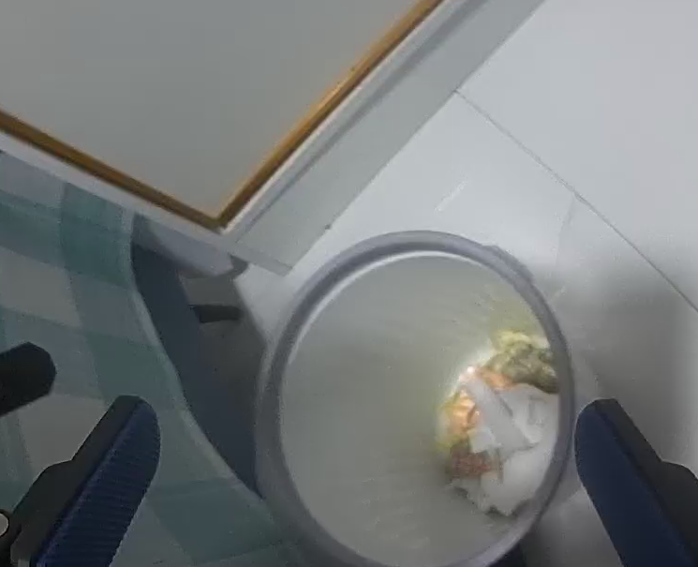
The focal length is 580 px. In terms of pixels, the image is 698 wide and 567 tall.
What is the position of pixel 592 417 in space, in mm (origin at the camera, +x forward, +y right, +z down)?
(105, 48, 27)

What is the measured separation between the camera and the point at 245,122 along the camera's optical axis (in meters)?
0.516

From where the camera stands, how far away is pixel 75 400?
359mm

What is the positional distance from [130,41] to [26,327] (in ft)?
0.754

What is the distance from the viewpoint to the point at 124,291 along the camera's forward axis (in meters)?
0.506

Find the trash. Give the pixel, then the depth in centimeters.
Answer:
[497, 438], 45.4 centimeters

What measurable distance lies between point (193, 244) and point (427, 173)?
272 millimetres

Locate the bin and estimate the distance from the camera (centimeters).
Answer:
(345, 438), 40.6 centimeters

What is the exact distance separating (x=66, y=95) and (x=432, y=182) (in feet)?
1.238

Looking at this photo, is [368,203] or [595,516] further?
[368,203]

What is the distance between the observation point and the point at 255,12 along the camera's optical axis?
1.430 feet

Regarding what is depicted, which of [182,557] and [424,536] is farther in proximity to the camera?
[424,536]

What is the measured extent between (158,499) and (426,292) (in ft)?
0.742

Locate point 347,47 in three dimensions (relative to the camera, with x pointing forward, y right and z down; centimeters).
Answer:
(50.9, -0.3, -22.0)

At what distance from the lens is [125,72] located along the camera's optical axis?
1.366 ft

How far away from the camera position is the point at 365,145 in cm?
60.7

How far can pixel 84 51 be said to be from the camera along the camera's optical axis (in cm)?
38.4

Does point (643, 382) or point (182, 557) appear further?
point (643, 382)

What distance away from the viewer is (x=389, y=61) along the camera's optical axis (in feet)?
1.738
